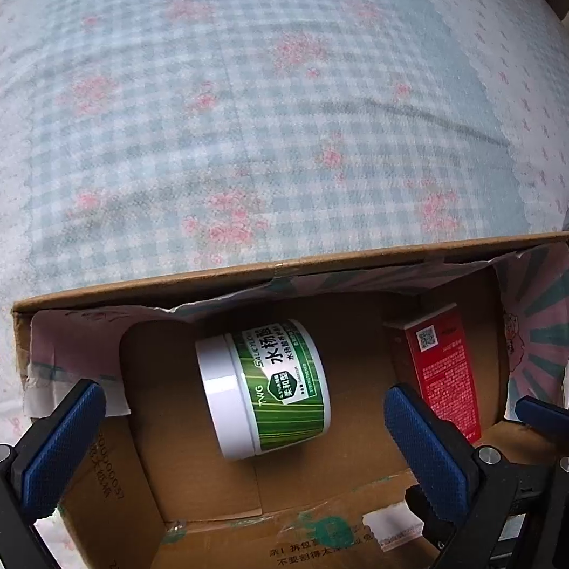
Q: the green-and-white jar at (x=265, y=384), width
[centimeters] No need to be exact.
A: 5
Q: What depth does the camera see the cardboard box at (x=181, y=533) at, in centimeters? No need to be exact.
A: 18
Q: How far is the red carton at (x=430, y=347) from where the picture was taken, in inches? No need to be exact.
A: 7
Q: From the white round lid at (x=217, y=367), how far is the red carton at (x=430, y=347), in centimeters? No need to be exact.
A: 13
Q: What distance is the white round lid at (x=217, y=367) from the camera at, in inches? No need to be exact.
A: 6
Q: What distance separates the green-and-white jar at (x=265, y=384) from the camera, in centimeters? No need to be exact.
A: 14
